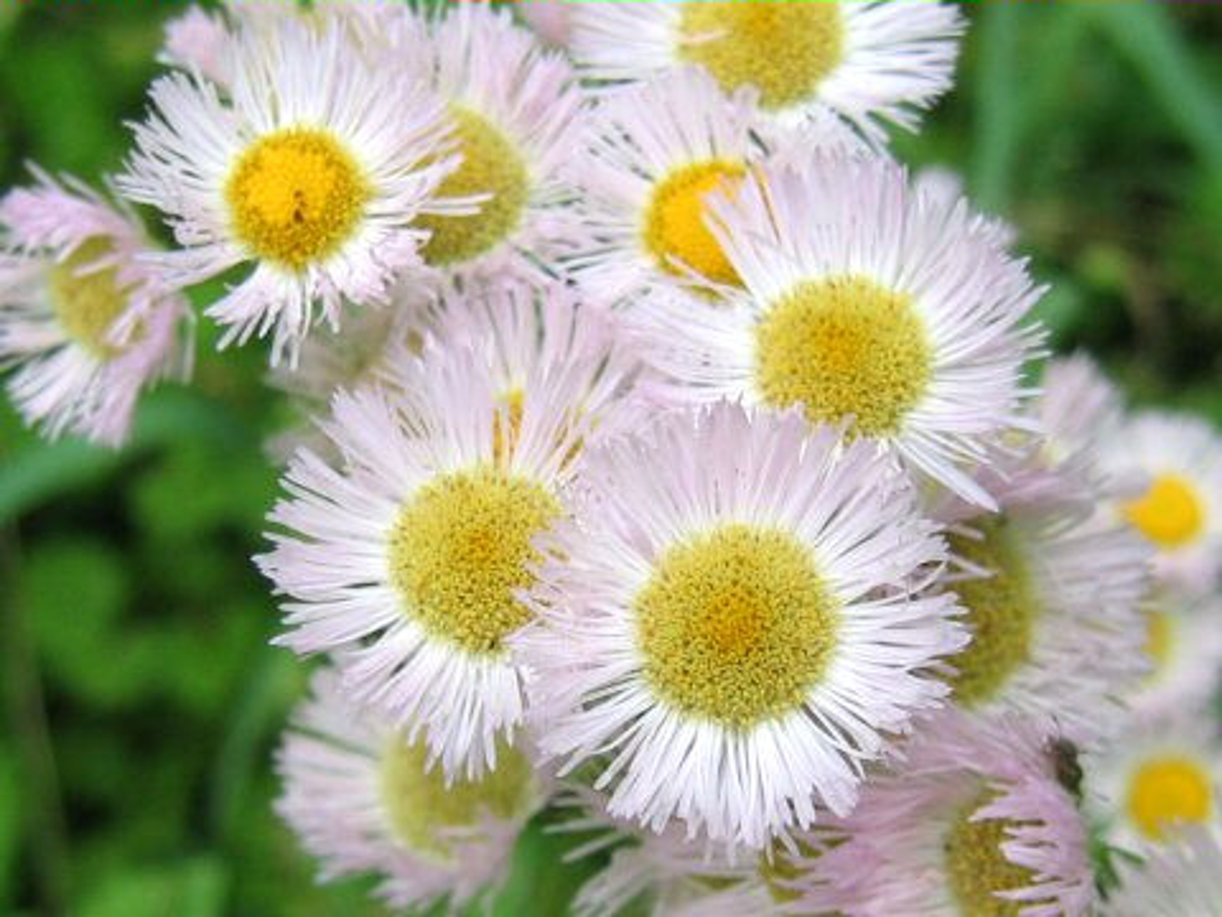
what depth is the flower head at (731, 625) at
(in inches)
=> About 4.9 in from the camera.
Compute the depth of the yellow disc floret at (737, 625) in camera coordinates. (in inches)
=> I'd estimate 4.9 in.
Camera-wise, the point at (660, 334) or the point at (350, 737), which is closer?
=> The point at (660, 334) is closest.
